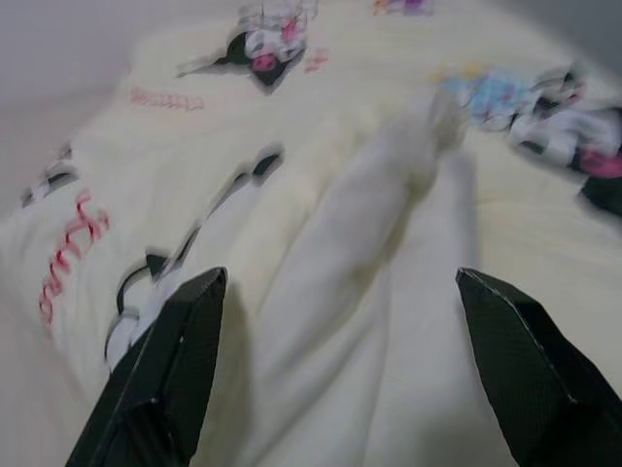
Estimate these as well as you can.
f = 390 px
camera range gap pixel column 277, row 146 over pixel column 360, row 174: 5.7cm
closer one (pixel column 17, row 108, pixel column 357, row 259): pixel column 357, row 259
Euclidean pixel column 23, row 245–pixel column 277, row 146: 27.7cm
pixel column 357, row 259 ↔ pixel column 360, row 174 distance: 3.9cm
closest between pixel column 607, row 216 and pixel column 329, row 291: pixel column 329, row 291
